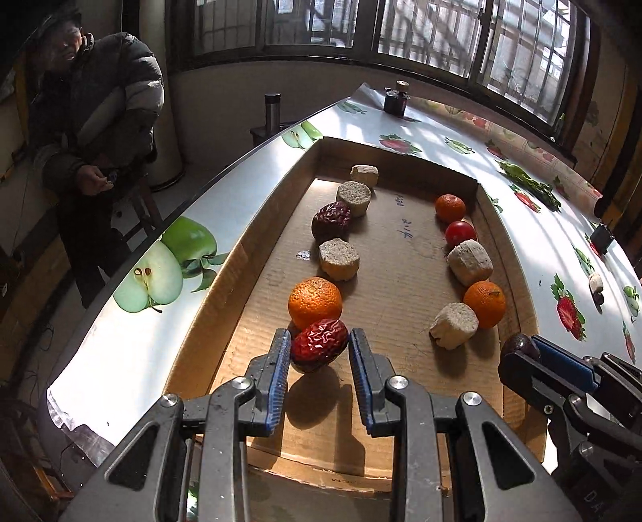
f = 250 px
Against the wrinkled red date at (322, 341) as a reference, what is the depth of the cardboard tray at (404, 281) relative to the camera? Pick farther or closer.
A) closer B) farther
B

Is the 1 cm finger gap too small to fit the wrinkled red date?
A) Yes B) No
A

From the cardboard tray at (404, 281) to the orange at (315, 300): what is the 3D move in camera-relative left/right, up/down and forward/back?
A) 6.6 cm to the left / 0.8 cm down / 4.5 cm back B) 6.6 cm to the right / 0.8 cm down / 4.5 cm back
A

